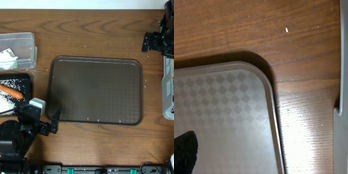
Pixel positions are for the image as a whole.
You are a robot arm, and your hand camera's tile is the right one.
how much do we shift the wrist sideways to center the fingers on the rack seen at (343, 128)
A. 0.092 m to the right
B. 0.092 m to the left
A
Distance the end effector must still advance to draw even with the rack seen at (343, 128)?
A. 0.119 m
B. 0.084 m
B
